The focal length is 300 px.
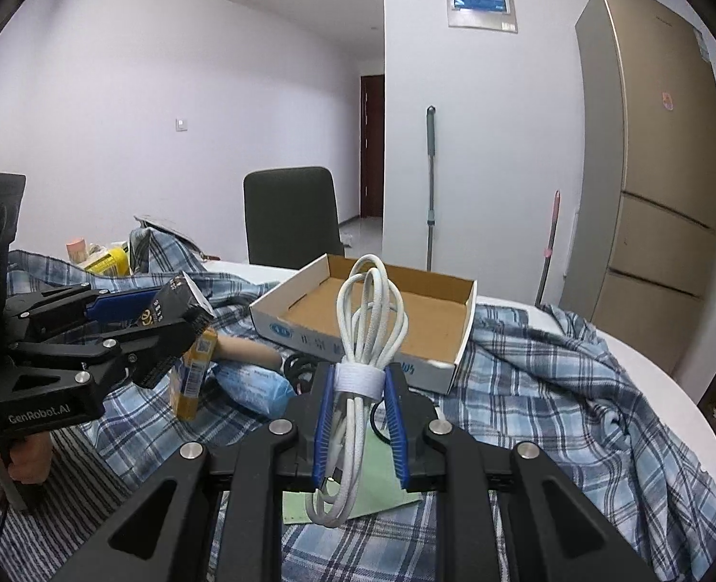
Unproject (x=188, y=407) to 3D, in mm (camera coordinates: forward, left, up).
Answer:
(207, 144, -99)

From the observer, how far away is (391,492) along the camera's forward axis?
0.548 feet

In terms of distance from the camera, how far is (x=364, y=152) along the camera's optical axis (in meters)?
3.90

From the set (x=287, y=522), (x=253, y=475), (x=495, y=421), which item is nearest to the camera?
(x=253, y=475)

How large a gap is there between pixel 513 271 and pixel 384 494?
1350 millimetres

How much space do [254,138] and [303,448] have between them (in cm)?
254.1

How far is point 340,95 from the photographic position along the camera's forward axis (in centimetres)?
311.5

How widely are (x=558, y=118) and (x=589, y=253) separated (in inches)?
24.17

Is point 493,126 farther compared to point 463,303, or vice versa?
point 493,126

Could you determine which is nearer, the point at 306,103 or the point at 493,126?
the point at 493,126

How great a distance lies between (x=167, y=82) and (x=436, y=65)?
5.156 feet

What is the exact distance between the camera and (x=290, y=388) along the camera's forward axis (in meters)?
0.23

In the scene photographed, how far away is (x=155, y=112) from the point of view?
1.21 m

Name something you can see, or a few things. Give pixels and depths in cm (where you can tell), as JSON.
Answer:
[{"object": "chair", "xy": [290, 215], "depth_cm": 109.9}, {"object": "blue mask packet", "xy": [255, 387], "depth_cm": 22.8}, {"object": "coiled white cable", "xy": [370, 306]}, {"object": "white table", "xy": [643, 359]}, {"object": "green sheet", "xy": [380, 464], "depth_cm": 19.0}]

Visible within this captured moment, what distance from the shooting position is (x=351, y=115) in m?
3.49

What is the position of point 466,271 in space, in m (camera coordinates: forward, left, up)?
(1.380, -0.535, 0.095)

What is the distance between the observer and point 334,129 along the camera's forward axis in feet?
10.44

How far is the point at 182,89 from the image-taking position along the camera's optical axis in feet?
4.31
